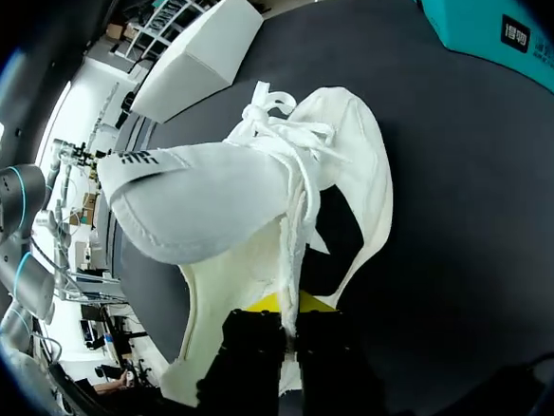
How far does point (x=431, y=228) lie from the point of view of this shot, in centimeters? 14.5 centimeters
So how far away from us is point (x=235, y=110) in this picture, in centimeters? 33.4 centimeters
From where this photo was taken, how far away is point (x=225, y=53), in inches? 12.7 inches
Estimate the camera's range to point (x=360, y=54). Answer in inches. 8.5 inches
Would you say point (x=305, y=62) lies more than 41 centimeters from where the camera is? no
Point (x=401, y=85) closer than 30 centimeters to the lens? yes
